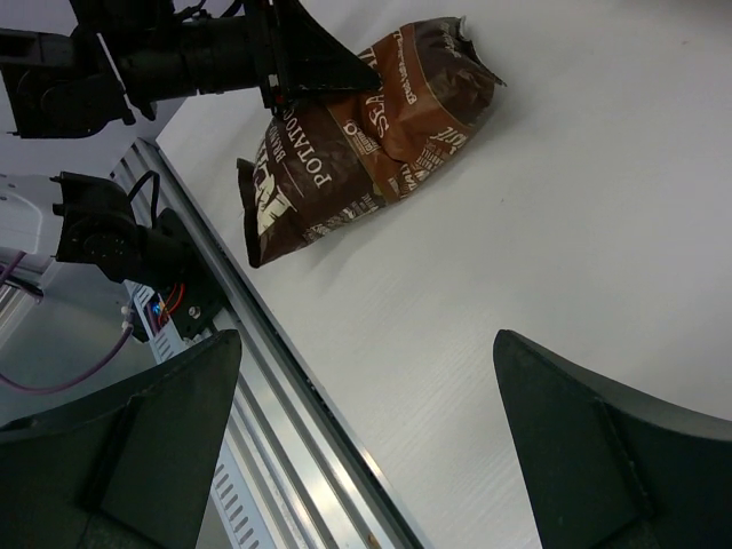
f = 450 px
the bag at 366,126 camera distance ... 36 centimetres
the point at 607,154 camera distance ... 32 centimetres
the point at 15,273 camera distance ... 72 centimetres
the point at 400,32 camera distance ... 37 centimetres
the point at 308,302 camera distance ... 42 centimetres
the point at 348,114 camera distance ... 37 centimetres
